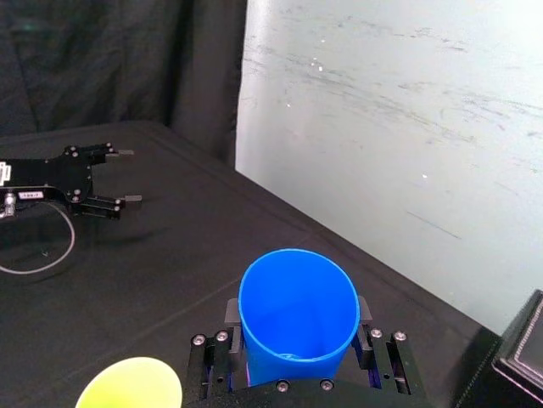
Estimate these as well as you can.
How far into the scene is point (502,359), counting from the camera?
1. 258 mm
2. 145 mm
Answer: 1. 258 mm
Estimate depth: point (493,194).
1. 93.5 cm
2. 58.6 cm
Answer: 2. 58.6 cm
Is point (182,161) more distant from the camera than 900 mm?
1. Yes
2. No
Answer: 2. No
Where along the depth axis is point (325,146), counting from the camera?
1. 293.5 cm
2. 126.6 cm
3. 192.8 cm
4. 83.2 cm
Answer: 4. 83.2 cm
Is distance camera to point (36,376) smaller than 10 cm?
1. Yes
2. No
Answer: 2. No
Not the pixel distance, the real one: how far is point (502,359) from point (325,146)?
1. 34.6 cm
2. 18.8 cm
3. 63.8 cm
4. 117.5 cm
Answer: 3. 63.8 cm
